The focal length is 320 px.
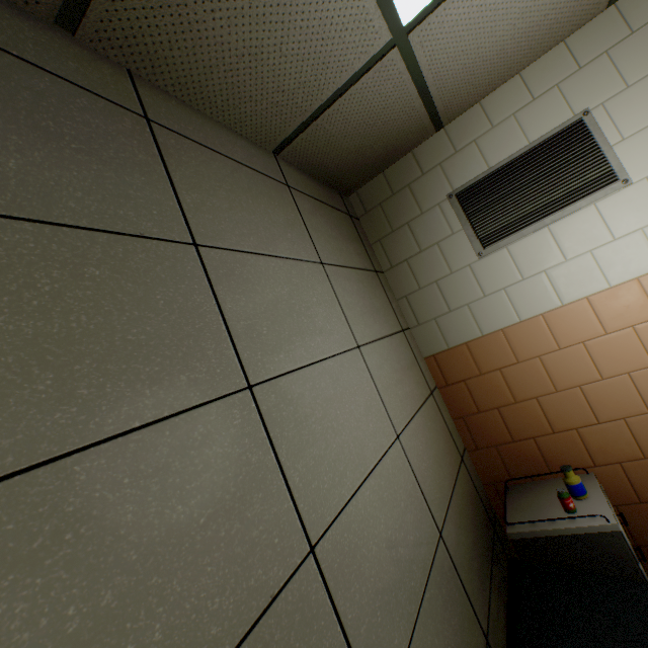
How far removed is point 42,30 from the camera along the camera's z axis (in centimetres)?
91

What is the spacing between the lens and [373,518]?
119cm

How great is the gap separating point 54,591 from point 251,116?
1733mm

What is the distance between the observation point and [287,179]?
1833mm

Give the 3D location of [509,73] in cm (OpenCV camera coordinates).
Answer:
(115, -155, 200)

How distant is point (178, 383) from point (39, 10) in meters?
1.11

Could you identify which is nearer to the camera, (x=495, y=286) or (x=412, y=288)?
(x=495, y=286)

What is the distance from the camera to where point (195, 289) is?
38.0 inches

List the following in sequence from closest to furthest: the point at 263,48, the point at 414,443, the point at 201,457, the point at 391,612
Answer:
the point at 201,457, the point at 391,612, the point at 263,48, the point at 414,443

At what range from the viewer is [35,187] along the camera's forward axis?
718 mm

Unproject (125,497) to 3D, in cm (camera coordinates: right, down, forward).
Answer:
(-38, 33, 61)

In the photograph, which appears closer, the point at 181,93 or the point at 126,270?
the point at 126,270

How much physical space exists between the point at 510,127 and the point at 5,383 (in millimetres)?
2718

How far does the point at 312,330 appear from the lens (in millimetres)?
1389

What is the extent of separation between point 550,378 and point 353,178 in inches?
76.4

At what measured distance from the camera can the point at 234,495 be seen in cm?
79

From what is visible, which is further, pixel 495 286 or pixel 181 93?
pixel 495 286

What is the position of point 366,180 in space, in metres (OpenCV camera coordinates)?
(0.33, -1.12, 2.54)

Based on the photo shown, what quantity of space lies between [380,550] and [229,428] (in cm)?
75

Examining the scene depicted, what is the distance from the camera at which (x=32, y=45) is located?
0.86 meters

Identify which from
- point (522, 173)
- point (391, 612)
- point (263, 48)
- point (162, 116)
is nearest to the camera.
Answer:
point (391, 612)

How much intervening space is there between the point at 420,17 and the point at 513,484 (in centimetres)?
268

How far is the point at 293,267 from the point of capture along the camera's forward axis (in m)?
1.48
